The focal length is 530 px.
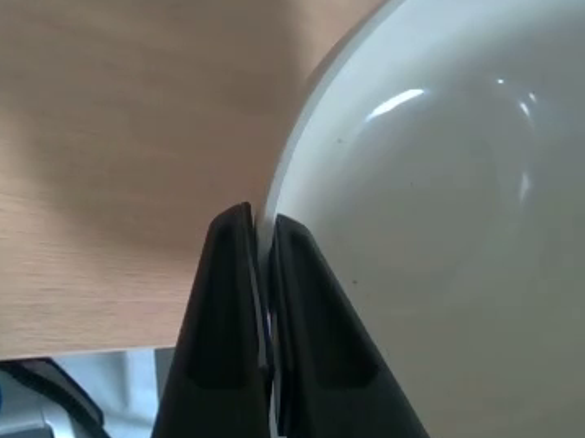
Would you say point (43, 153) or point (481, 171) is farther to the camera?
point (481, 171)

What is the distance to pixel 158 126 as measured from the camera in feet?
0.46

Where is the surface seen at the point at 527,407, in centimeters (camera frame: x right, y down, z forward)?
(7.0, 5.8, 16.7)

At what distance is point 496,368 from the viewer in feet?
0.56

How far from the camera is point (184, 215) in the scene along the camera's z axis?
150 mm

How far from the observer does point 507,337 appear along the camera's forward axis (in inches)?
6.90

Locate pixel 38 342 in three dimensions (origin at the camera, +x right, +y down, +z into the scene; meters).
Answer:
(-0.062, 0.030, 0.121)

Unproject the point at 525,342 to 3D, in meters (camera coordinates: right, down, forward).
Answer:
(0.073, 0.039, 0.175)

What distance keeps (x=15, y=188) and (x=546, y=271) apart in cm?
15.9

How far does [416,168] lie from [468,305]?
0.05 m

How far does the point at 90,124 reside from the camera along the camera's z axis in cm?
12.5

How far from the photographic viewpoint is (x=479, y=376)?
17.0 cm

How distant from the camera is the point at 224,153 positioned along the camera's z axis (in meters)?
0.16

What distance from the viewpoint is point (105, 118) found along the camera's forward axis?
0.420ft

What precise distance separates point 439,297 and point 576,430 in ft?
0.18

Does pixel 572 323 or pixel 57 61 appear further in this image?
pixel 572 323

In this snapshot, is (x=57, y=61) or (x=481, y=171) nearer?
(x=57, y=61)

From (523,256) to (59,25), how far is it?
152 mm

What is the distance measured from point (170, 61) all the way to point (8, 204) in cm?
5.9

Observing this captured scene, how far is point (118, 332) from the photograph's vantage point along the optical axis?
13.8 centimetres
